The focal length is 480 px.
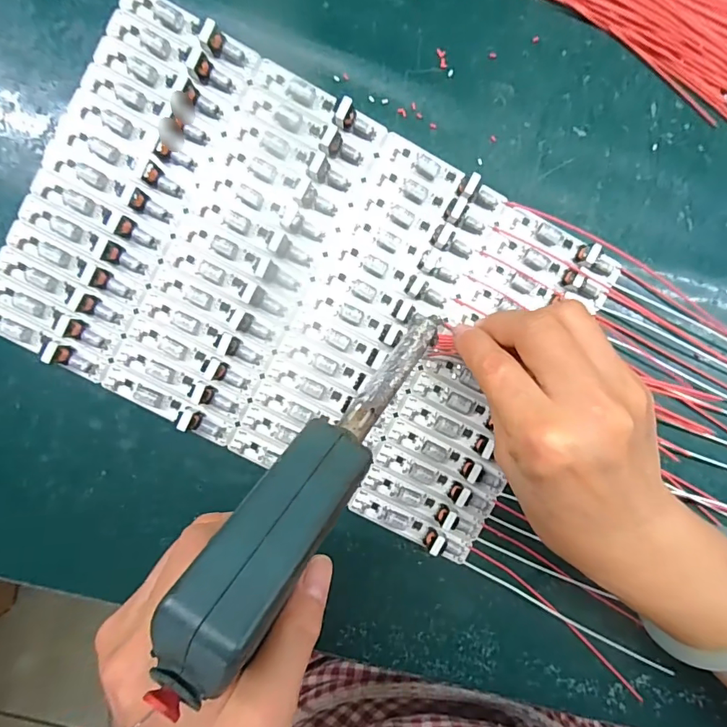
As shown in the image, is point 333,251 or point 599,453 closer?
point 599,453

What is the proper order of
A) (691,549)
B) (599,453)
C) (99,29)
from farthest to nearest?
(99,29)
(691,549)
(599,453)

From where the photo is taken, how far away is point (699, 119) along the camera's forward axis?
26.3 centimetres

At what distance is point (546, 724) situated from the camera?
306 mm

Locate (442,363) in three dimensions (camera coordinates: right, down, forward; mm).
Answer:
(45, 0, 265)

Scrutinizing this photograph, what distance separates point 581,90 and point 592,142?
0.092 feet

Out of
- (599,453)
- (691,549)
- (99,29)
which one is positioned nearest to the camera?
(599,453)

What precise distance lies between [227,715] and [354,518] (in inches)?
4.62

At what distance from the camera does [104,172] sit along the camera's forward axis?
0.256 meters

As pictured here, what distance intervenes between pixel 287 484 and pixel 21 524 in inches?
8.03

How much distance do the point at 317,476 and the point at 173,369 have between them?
140mm

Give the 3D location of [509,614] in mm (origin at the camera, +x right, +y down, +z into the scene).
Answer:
(86, 148, 271)

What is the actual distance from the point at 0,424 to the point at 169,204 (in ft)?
0.496

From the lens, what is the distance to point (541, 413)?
186mm

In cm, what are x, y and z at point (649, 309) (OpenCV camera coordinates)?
(16.4, -3.0, 26.8)

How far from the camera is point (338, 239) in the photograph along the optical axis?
263 mm

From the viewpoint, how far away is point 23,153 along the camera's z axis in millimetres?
258

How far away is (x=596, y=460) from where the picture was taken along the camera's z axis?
17.8 centimetres

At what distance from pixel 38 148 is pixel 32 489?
18.0 cm

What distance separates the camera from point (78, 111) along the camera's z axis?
0.256 meters

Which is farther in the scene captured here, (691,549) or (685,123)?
(685,123)

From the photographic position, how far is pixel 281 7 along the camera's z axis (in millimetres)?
257

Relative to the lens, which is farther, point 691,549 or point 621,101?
point 621,101
